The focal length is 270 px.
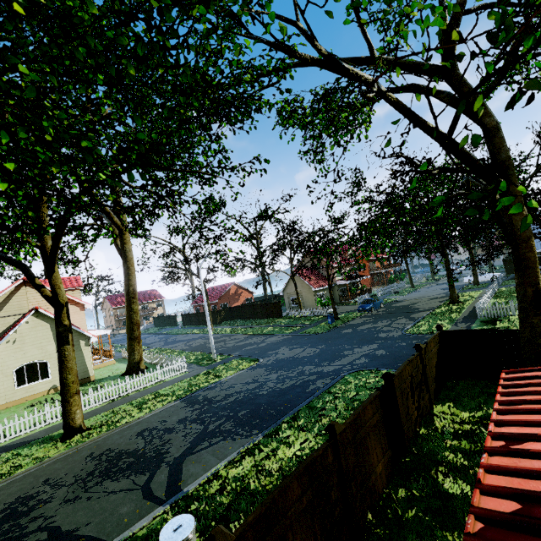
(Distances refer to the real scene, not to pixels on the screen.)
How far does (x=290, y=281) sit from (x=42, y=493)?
118 feet

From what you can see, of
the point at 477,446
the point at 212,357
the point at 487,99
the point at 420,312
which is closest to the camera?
the point at 477,446

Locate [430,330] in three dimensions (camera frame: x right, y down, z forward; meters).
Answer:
(11.34, 4.28, 19.16)

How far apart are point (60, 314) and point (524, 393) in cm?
1642

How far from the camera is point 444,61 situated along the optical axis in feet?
28.7

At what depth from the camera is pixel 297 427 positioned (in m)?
9.85

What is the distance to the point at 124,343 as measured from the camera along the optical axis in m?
44.7

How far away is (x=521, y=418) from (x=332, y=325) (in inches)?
1009

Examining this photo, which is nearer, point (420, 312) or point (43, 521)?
point (43, 521)

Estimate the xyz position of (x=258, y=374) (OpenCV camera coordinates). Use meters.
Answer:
(-0.76, 6.44, 16.69)

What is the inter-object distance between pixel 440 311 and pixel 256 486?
24.1m

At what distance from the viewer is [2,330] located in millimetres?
22500

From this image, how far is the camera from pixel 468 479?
19.9ft

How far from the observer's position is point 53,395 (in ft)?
64.4

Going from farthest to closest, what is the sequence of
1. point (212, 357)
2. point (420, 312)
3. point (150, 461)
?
1. point (420, 312)
2. point (212, 357)
3. point (150, 461)

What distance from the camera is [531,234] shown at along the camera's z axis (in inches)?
313

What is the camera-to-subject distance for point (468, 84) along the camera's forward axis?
8.54 m

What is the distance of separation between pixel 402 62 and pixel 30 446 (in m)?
22.0

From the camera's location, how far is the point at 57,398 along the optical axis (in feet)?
62.1

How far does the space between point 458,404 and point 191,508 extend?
28.9ft

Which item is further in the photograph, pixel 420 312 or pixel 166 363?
pixel 420 312

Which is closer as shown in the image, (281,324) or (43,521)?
(43,521)

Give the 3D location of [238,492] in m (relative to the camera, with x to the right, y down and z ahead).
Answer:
(-0.85, 5.93, 7.23)
